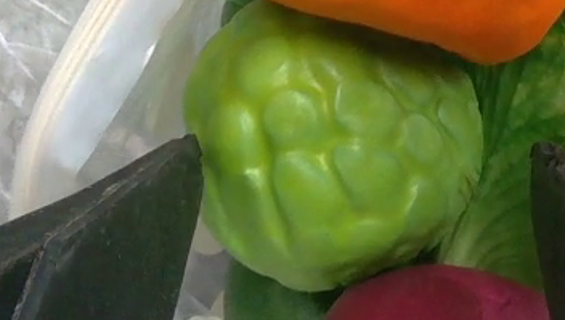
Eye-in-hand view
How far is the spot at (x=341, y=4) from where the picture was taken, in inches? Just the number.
5.1
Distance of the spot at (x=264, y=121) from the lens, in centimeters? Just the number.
14.4
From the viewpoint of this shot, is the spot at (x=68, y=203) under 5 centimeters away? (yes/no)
No.
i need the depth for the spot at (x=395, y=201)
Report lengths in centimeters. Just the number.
14.5
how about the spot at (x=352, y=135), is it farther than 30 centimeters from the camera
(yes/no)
No.
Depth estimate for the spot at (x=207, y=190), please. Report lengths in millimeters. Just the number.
156
